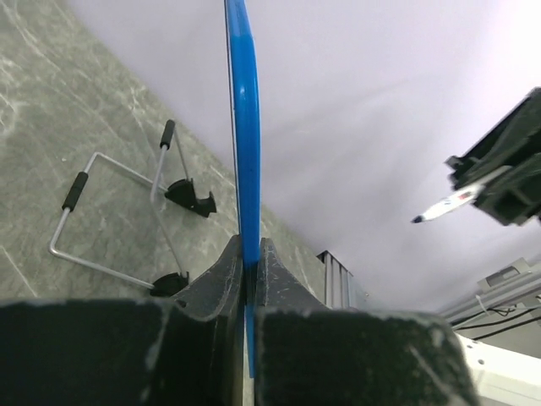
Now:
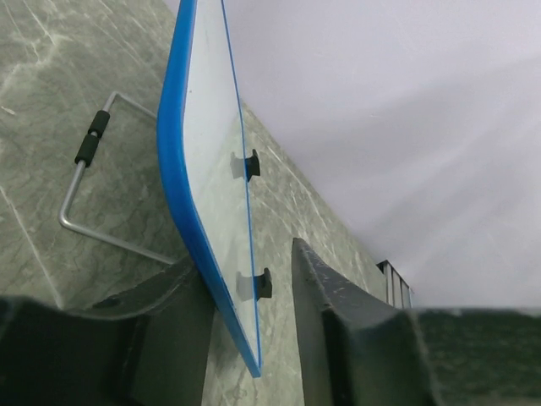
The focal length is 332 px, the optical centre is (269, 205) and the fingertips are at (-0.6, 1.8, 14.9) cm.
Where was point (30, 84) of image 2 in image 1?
[1, 150]
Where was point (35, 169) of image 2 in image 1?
[16, 219]
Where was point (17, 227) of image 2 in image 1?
[9, 264]
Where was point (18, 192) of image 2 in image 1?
[5, 238]
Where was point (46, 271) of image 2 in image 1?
[34, 293]
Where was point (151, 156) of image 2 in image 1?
[105, 192]
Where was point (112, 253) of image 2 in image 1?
[82, 274]
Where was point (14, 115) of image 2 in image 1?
out of view
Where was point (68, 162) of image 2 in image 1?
[39, 209]
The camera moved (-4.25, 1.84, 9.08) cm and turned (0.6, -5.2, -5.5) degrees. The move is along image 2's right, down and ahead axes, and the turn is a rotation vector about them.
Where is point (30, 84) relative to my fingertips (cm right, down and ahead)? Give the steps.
Match in image 1: (1, 150)
Lens distortion: small
Without the rotation = (1, 150) rotated by (-0.6, 5.2, 5.5) degrees = (54, 135)
Parallax in y = 135 - 84 = 51 px
Pixels from centre = 135 - 205 = -70 px
Depth = (focal length · move down - pixels from centre · move ahead) / parallax = (332 · 1.84 - (-70) · 9.08) / 51 = (610.88 - (-635.6)) / 51 = 1246.48 / 51 = 24.4 cm
Right of the camera ≈ -17.8 cm
Down from the camera ≈ -9.1 cm
From the fingertips = (right, down, depth) - fingertips = (-17.8, -9.1, 24.4) - (-0.6, 1.8, 14.9) = (-17.2, -10.9, 9.5) cm
If I closed now, would that point be between the fingertips? no
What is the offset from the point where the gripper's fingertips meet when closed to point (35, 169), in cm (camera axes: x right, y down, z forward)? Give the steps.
Match in image 1: (16, 219)
Lens distortion: small
Without the rotation = (16, 219) rotated by (-0.6, 5.2, 5.5) degrees = (60, 200)
Parallax in y = 200 - 169 = 31 px
Pixels from centre = 200 - 205 = -5 px
Depth = (focal length · move down - pixels from centre · move ahead) / parallax = (332 · 1.84 - (-5) · 9.08) / 31 = (610.88 - (-45.4)) / 31 = 656.28 / 31 = 21.2 cm
Right of the camera ≈ -15.1 cm
Down from the camera ≈ -2.3 cm
From the fingertips = (right, down, depth) - fingertips = (-15.1, -2.3, 21.2) - (-0.6, 1.8, 14.9) = (-14.5, -4.1, 6.3) cm
If I closed now, would that point be between the fingertips? no
